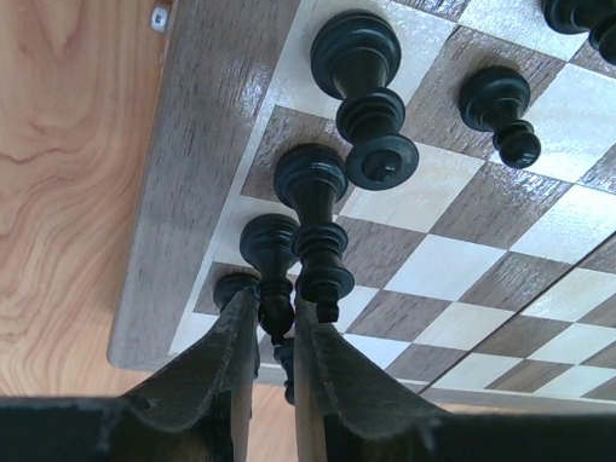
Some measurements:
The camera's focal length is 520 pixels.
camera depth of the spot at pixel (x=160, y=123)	0.124 m
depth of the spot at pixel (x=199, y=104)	0.120 m
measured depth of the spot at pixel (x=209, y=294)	0.177 m
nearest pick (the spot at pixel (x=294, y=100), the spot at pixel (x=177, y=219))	the spot at pixel (x=294, y=100)
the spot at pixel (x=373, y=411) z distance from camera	0.070 m
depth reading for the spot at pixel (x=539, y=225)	0.164 m
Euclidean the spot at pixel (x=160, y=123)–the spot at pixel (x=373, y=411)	0.086 m
